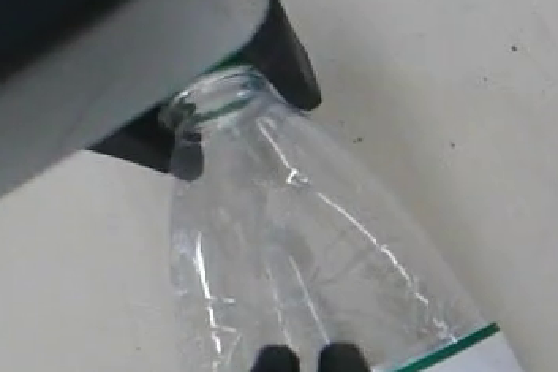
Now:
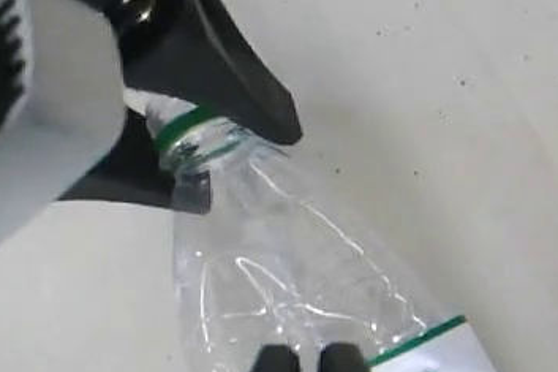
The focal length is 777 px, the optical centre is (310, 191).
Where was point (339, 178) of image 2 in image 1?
[360, 146]
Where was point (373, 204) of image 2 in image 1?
[400, 177]
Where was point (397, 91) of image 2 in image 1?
[435, 53]
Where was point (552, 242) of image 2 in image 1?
out of view
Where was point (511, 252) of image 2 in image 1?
out of view
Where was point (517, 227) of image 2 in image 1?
out of view
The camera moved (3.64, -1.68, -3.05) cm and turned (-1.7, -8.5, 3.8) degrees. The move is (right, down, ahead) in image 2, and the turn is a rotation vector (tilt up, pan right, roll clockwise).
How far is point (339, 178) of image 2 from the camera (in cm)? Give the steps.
In image 1: (360, 146)
Lens distortion: small
With the camera's turn undone = (360, 146) rotated by (1.7, 8.5, -3.8) degrees = (474, 114)
Disparity in x = 474 − 339 = 135 px
Pixels from centre = 474 − 310 = 164 px
Depth = (focal length × move right − pixels from centre × move ahead) ÷ disparity = (777 × 3.64 − 164 × (-3.05)) ÷ 135 = (2828.28 − (-500.2)) ÷ 135 = 3328.48 ÷ 135 = 24.7 cm
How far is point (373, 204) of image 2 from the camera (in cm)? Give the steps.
In image 1: (400, 177)
Lens distortion: small
With the camera's turn undone = (400, 177) rotated by (1.7, 8.5, -3.8) degrees = (518, 143)
Disparity in x = 518 − 373 = 145 px
Pixels from centre = 518 − 310 = 208 px
Depth = (focal length × move right − pixels from centre × move ahead) ÷ disparity = (777 × 3.64 − 208 × (-3.05)) ÷ 145 = (2828.28 − (-634.4)) ÷ 145 = 3462.68 ÷ 145 = 23.9 cm
